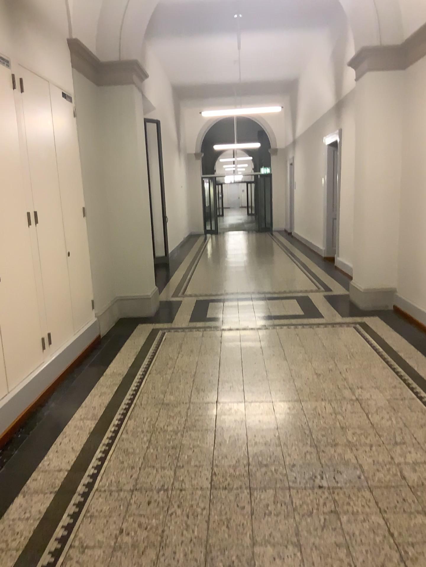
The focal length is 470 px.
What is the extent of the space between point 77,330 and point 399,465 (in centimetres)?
313

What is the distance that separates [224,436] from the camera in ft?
9.80

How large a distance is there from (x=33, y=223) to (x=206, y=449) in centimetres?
210

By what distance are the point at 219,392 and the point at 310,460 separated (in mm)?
1105

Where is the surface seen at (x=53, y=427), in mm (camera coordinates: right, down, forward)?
(-1072, 1015, 3182)

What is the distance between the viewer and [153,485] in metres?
2.50

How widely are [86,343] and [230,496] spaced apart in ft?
9.42

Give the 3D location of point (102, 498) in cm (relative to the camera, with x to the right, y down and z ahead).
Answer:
(-56, 113, 241)

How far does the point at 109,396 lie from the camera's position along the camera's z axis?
11.9 feet

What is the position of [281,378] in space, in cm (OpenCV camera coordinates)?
(57, 84, 388)

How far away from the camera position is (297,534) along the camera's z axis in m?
2.11

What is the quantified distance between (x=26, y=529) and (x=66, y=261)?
8.43ft

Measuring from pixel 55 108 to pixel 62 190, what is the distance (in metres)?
0.70

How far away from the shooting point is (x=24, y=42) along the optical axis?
11.5ft

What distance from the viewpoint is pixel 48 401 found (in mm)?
3605

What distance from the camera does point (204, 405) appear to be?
3.44m

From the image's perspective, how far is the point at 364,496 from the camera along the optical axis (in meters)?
2.36

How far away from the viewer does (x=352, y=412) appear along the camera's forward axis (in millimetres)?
3246
